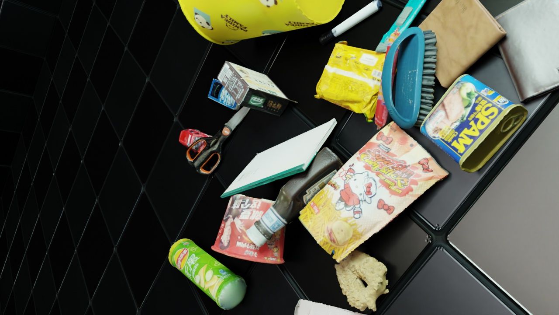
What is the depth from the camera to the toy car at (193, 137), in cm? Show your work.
Edges: (180, 132), (205, 145)
True size across the view ≈ 7.1 cm
Apparent size = √((205 - 180)² + (145 - 132)²) = 28 px
Focal length ≈ 400 px
Depth = focal length × true size / apparent size = 400 × 7.1 / 28 = 101.4 cm
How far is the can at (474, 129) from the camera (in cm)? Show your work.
Edges: (521, 104), (461, 169)
True size across the view ≈ 11.5 cm
Apparent size = √((521 - 461)² + (169 - 104)²) = 88 px
Depth = focal length × true size / apparent size = 400 × 11.5 / 88 = 52.3 cm
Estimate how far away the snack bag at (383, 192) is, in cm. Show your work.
Edges: (311, 235), (420, 145)
True size across the view ≈ 21.4 cm
Apparent size = √((420 - 311)² + (235 - 145)²) = 141 px
Depth = focal length × true size / apparent size = 400 × 21.4 / 141 = 60.7 cm
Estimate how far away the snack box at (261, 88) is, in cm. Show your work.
Edges: (218, 74), (296, 103)
True size across the view ≈ 16.5 cm
Apparent size = √((296 - 218)² + (103 - 74)²) = 83 px
Depth = focal length × true size / apparent size = 400 × 16.5 / 83 = 79.5 cm
